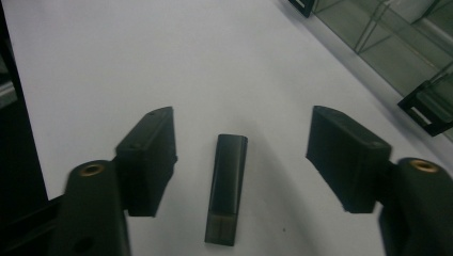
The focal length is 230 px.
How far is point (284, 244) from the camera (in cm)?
12.2
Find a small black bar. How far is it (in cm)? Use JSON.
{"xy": [227, 188], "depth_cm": 12.8}
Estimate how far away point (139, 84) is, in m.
0.171
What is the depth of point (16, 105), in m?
0.175
